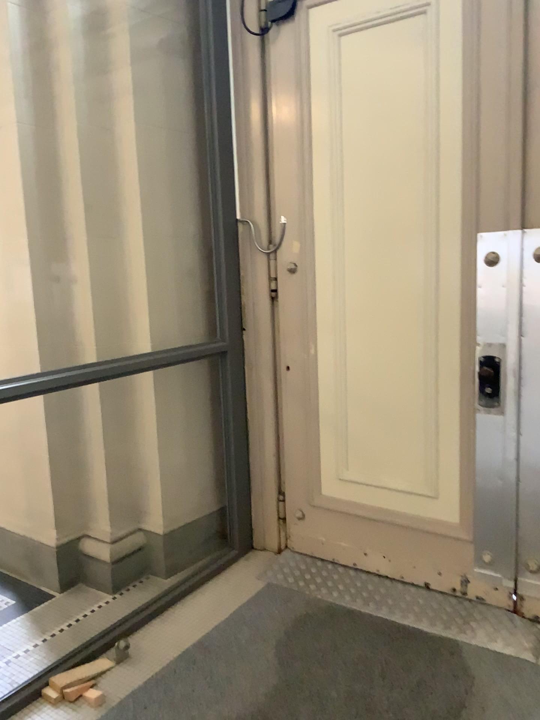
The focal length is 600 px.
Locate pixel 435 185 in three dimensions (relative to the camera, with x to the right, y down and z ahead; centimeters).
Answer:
(69, -72, 250)

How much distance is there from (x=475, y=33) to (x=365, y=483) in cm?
197

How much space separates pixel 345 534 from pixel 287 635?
64 cm

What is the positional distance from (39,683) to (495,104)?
2776 millimetres

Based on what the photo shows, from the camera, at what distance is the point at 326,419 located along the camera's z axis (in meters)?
2.94

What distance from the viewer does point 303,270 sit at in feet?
9.57

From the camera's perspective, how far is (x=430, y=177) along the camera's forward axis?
8.25 ft

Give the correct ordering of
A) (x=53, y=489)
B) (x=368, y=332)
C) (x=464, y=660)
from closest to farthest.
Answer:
1. (x=464, y=660)
2. (x=368, y=332)
3. (x=53, y=489)

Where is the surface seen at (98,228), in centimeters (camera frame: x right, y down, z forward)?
(-83, -63, 289)

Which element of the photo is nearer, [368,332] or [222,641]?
[222,641]

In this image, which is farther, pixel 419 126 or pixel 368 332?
pixel 368 332

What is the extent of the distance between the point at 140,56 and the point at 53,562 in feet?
8.00

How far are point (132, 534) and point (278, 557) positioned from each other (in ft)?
2.51

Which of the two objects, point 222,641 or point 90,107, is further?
point 90,107

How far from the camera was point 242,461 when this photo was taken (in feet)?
10.5

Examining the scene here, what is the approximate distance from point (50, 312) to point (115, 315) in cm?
30

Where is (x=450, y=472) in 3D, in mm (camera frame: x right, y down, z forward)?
(786, 504, 2643)

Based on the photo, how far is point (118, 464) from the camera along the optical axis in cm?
301

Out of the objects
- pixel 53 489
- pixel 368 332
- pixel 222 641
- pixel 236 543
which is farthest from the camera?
pixel 236 543

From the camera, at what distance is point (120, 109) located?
283cm

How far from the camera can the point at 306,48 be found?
2736mm

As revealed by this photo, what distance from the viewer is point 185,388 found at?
310cm

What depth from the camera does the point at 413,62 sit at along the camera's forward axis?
8.14 feet
